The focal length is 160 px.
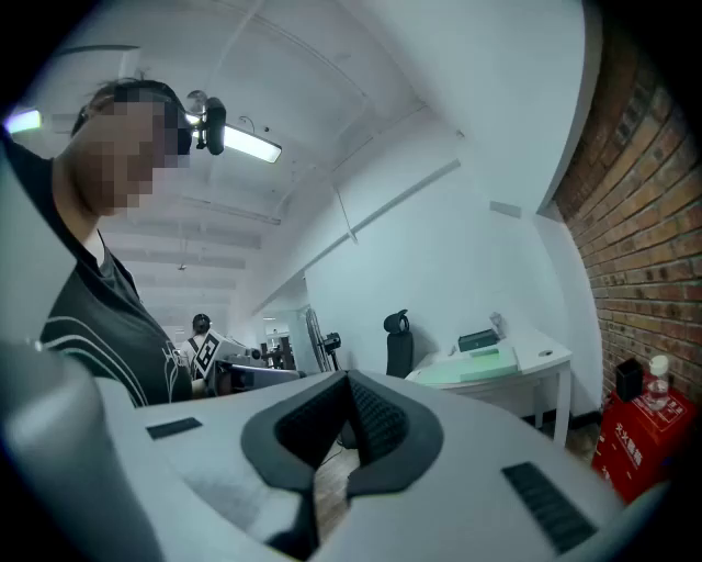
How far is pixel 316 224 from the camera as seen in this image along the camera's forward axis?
2136 mm

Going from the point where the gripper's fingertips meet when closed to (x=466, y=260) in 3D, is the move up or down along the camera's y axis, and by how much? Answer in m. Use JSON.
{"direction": "up", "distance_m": 0.231}

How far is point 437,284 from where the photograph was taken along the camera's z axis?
1198 mm

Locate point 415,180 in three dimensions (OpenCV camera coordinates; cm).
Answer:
(56.2, -91.9, 126.2)

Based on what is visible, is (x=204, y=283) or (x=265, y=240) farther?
(x=204, y=283)

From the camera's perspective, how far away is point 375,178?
1.53 metres

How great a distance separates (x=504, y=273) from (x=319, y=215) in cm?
208.2

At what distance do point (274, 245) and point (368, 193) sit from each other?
217.2 centimetres

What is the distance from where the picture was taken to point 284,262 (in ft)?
8.76

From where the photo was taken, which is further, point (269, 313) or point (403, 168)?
point (269, 313)

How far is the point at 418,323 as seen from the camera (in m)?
1.28

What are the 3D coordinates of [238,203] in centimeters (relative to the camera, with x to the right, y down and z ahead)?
(-181.7, -131.6, 221.3)

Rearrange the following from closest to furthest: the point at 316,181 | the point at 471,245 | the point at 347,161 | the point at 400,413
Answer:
the point at 400,413, the point at 471,245, the point at 347,161, the point at 316,181

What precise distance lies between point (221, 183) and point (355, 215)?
203.9 centimetres

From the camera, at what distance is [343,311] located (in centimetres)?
182.9

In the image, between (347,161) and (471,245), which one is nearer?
(471,245)

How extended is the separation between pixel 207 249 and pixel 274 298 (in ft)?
6.77

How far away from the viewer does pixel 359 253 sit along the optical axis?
67.49 inches

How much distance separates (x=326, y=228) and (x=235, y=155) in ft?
5.03

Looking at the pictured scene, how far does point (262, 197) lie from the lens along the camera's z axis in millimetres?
2326

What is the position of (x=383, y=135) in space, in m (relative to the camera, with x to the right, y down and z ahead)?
(0.356, -1.660, 1.452)

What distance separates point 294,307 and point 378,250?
2.39 meters

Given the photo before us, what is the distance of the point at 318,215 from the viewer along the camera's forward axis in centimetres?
211.3

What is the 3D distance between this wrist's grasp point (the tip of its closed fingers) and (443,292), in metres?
1.27

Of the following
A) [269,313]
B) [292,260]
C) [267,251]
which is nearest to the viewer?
[292,260]

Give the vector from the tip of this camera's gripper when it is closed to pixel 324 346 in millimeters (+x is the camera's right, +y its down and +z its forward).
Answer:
(-250, 529, 1402)

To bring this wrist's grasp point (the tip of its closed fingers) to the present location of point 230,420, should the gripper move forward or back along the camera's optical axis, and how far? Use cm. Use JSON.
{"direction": "back", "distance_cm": 5.9}
